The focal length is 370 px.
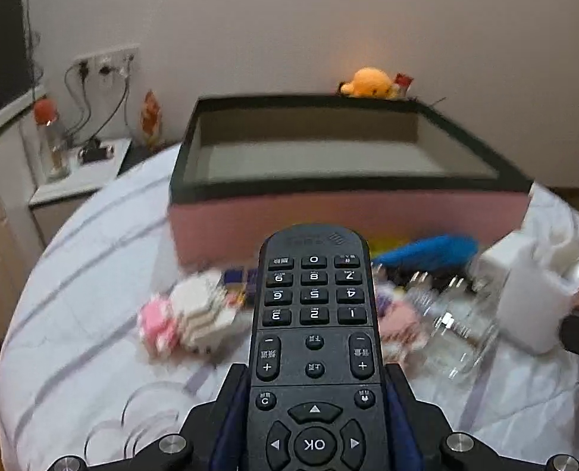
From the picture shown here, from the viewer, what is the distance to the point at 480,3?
1.233 meters

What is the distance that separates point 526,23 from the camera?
1.312 metres

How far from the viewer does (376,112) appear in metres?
0.436

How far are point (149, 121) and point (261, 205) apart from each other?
1.109 metres

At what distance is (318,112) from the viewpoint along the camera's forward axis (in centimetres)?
42.7

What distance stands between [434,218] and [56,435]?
27.8 cm

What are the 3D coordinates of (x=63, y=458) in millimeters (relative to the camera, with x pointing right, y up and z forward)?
(-54, -49, 61)

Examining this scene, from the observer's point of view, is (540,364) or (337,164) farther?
(337,164)

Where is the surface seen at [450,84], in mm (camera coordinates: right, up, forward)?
(712, 705, 1456)

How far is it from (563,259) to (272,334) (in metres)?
0.221

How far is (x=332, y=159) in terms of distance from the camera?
392mm

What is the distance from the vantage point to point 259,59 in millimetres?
1233

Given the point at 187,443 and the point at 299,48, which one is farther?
the point at 299,48

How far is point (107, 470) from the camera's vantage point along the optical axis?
0.212ft

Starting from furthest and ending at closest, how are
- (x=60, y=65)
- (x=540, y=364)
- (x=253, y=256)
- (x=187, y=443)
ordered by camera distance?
1. (x=60, y=65)
2. (x=253, y=256)
3. (x=540, y=364)
4. (x=187, y=443)

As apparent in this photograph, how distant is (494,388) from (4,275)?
46.12 inches

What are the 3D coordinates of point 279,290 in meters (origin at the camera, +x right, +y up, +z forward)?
(-0.004, -0.020, 0.131)

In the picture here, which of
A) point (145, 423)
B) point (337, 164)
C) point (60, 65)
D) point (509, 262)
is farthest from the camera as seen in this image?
point (60, 65)

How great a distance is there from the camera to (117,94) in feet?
3.769

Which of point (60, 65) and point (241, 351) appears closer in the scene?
point (241, 351)

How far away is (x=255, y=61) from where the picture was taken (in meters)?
1.232

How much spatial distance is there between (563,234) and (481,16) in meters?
1.594

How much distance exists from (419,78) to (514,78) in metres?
0.591
